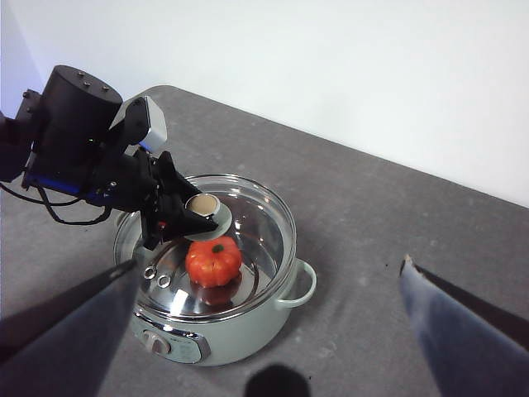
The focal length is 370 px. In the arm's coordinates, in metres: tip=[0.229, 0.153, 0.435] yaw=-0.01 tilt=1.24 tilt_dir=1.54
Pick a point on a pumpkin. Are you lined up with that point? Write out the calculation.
Pumpkin: at (213, 260)
Spot straight below the gripper: below the image
Gap right in the image ≈ -0.060 m
Gap up in the image ≈ 0.258 m
Image right, in the arm's axes = (cos(yaw), sin(yaw)) = (cos(-0.01), sin(-0.01)) = (1.000, -0.010)
Image up, in the arm's axes = (-sin(yaw), cos(yaw)) = (0.010, 1.000)
Move = gap right × image right + gap up × image up = -0.060 × (1.000, -0.010) + 0.258 × (0.010, 1.000) = (-0.057, 0.259) m
New position = tip + move = (0.229, 0.153) + (-0.057, 0.259) = (0.172, 0.412) m
Length of the move = √((-0.057)² + 0.259²) = 0.265 m
Lined up (within 0.02 m)? 0.265 ≥ 0.02, so no
